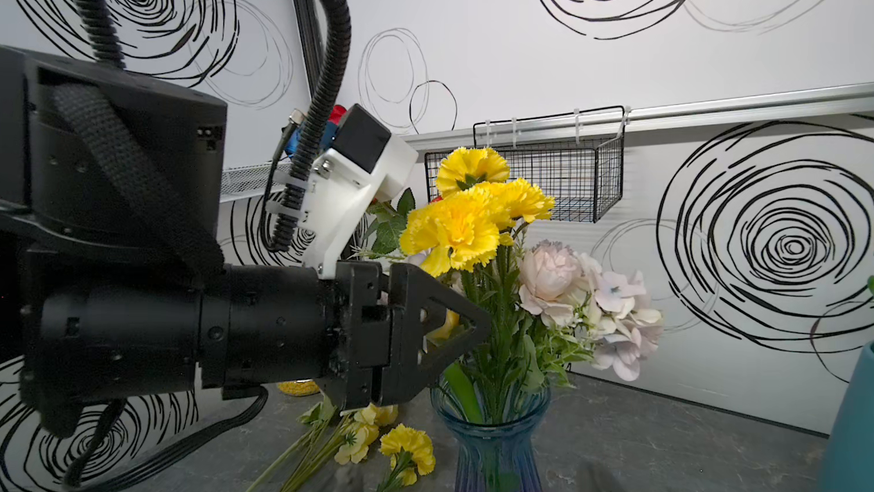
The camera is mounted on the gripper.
**Question:** Is the pale pink blooms at pixel x=552, y=275 to the right of the fingers?
**Answer:** Yes

**Question:** In this gripper-camera shot, is the yellow carnations at pixel x=468, y=221 positioned within 0.1 meters of the fingertips, measured point to point?
**Answer:** No

**Question:** Would a 0.4 meters advance along the gripper axis move the fingertips beyond the level of the pale pink blooms at pixel x=552, y=275?
**Answer:** Yes

